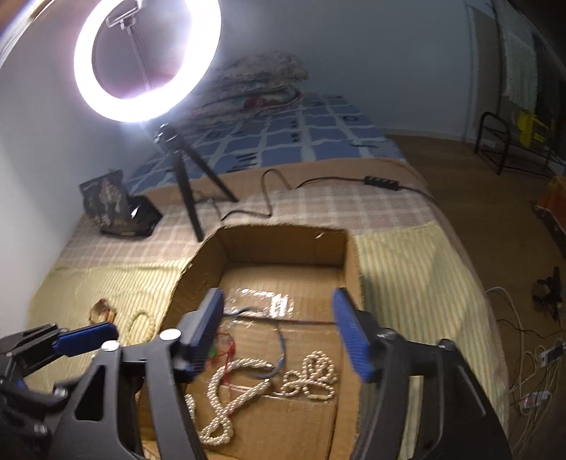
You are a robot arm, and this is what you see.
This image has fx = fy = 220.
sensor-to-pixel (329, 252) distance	0.248 m
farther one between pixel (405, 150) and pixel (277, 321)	pixel (405, 150)
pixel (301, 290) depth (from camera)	0.245 m
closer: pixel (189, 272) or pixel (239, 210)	pixel (189, 272)
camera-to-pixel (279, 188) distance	0.418 m
